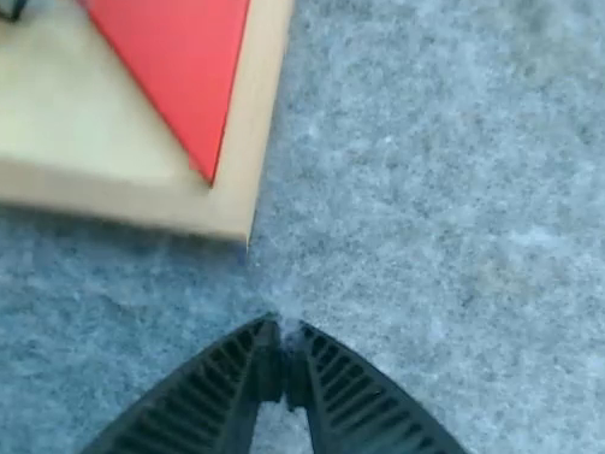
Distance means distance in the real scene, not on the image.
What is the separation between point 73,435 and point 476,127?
0.126 metres

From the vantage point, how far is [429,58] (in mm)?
145

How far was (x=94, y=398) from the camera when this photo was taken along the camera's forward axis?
0.434 ft

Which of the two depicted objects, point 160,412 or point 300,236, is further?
point 300,236

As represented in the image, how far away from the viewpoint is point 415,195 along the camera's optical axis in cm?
14.0

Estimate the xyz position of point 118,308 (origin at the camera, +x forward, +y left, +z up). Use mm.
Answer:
(135, 45, -20)

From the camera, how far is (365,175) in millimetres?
140

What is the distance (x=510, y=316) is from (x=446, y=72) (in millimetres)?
66

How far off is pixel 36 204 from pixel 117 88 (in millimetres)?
35

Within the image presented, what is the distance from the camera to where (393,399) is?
9.7cm

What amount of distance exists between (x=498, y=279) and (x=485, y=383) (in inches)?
1.02

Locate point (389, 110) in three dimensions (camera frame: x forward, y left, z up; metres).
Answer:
(0.143, -0.023, 0.031)

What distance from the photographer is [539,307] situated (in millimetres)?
137

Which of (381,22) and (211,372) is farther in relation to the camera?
(381,22)

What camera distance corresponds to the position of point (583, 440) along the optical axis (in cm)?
13.2

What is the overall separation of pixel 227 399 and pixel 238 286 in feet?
0.136

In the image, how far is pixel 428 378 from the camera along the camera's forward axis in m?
0.134

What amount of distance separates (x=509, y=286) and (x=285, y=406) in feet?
0.209

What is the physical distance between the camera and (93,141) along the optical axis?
13.9 centimetres

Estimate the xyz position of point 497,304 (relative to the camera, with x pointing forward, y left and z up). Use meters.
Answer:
(0.137, -0.049, -0.020)

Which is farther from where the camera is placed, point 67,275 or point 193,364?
point 67,275
